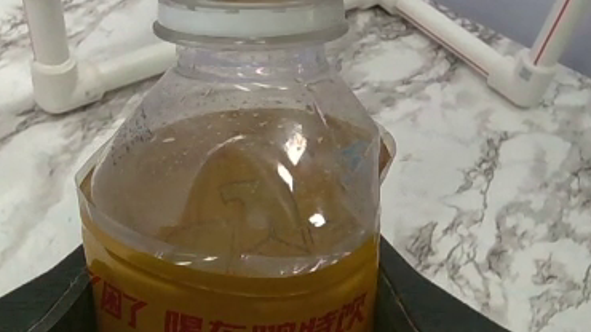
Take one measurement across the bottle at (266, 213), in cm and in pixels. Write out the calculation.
Actual span ≈ 4.9 cm
Opposite edges: (80, 213), (379, 213)
Apparent span = 379 − 80 = 299 px
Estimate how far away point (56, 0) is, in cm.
41.8
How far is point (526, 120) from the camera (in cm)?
57.7
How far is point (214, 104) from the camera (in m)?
0.10
